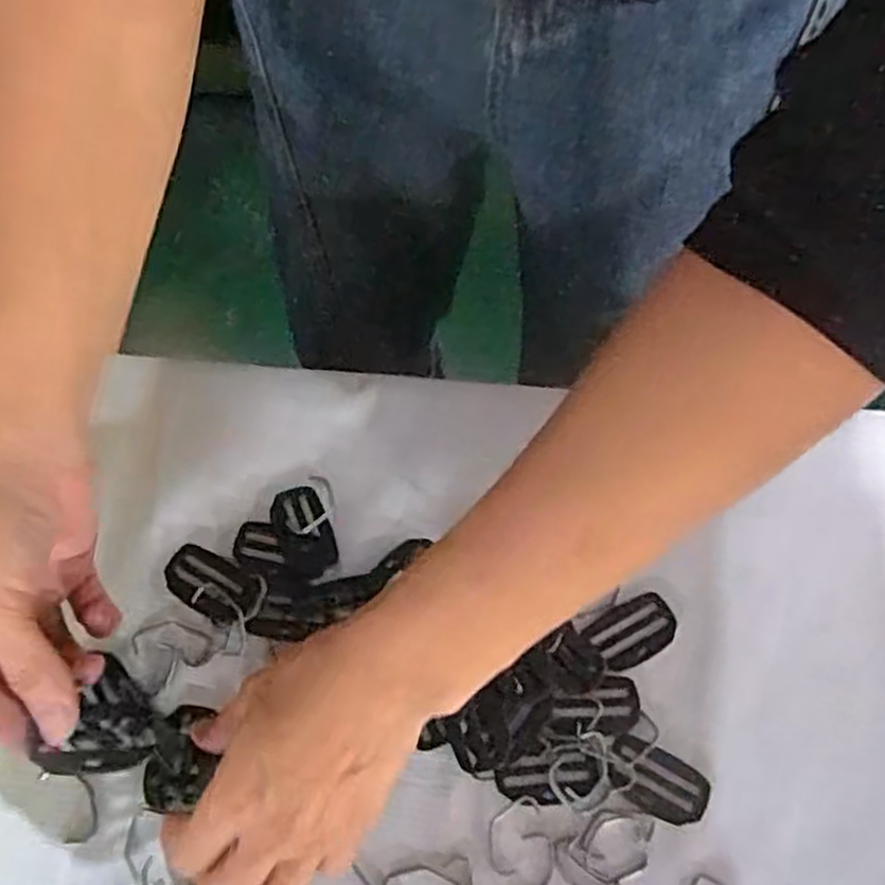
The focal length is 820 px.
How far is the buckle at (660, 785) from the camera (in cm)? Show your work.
Opposite edges: (613, 748), (710, 798)
Actual size: about 4.9 cm
Apparent size = sqrt((710 - 613)^2 + (798 - 748)^2) = 109 px
Distance = focal length * actual size / apparent size = 820 * 4.9 / 109 = 36.9 cm
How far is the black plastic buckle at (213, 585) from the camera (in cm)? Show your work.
Opposite edges: (170, 558), (257, 612)
Actual size: about 5.0 cm
Apparent size = sqrt((257 - 170)^2 + (612 - 558)^2) = 102 px
Distance = focal length * actual size / apparent size = 820 * 5.0 / 102 = 40.2 cm
